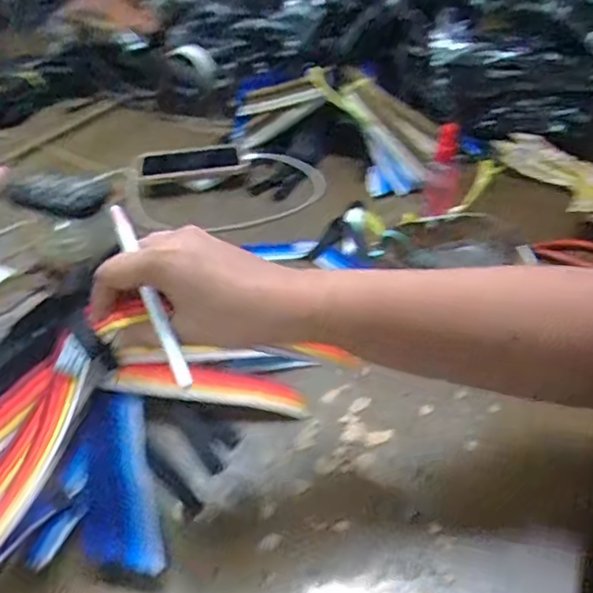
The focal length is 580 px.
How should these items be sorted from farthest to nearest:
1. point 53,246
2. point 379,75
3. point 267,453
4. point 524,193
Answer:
point 379,75
point 524,193
point 53,246
point 267,453

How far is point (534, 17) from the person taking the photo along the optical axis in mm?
685

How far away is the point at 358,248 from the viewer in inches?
25.35

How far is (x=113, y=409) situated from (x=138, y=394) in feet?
0.076

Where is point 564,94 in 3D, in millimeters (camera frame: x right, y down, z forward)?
(348, -263, 751)

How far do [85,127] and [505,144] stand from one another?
0.755 metres

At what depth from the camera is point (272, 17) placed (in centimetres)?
93.0

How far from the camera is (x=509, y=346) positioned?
1.095 feet

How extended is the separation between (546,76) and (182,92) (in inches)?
22.84

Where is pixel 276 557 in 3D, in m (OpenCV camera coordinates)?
(-0.013, 0.177, 0.388)

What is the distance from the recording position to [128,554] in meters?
0.371

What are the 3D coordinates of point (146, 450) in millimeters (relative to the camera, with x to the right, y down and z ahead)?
(-118, 121, 453)

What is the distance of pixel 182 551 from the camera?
15.46 inches

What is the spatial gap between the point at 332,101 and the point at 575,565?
0.606 metres

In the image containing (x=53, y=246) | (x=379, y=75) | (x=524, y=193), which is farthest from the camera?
(x=379, y=75)

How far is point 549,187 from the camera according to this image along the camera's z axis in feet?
2.423

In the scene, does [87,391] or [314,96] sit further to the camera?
[314,96]

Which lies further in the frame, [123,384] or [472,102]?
[472,102]

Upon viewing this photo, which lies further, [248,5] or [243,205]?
[248,5]

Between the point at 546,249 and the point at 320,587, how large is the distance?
0.434 m

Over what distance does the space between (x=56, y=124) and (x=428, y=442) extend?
945 millimetres

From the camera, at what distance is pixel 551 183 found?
737 mm

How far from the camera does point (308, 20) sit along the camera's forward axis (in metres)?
0.894
